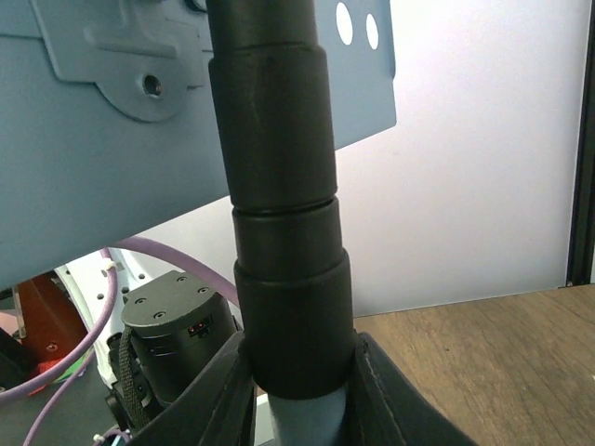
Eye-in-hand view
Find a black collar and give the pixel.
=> <284, 280>
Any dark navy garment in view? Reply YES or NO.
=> NO.
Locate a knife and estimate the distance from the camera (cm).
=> Not in frame.
